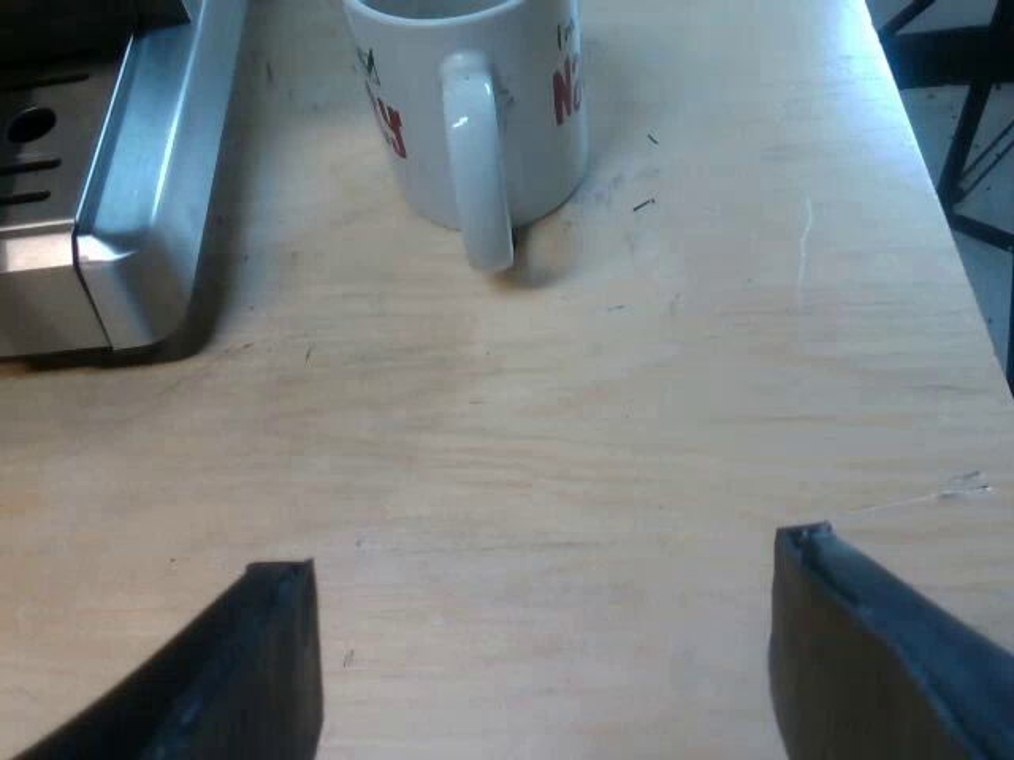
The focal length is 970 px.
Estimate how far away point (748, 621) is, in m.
0.281
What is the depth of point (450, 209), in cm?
37.0
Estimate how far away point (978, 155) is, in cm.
153.9
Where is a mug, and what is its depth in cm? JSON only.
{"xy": [476, 110], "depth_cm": 30.5}
